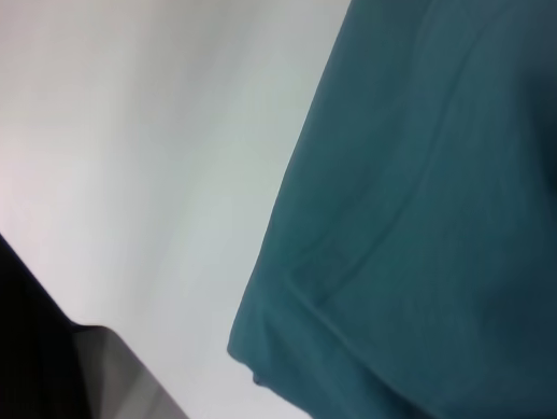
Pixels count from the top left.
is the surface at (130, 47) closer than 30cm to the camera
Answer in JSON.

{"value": false}

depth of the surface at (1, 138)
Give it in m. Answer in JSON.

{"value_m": 0.557}

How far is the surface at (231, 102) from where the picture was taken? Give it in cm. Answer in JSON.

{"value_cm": 36.4}

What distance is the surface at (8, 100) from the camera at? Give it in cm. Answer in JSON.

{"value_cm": 55.8}

